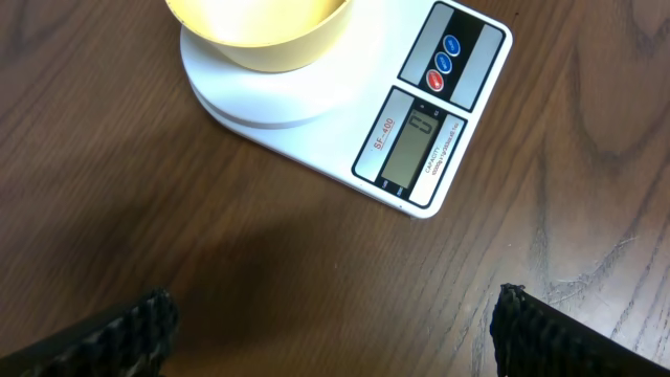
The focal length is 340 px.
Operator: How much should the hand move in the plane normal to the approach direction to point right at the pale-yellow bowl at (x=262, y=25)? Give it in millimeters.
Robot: Left 49mm, up 71mm.
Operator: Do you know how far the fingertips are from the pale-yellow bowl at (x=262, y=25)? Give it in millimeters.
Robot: Roughly 195mm.
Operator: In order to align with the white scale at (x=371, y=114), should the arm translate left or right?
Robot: Right.
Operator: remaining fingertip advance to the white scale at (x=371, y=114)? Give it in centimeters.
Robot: Roughly 15.4cm.
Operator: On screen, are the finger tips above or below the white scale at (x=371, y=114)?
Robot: Below.
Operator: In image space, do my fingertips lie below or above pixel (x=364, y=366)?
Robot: Above.
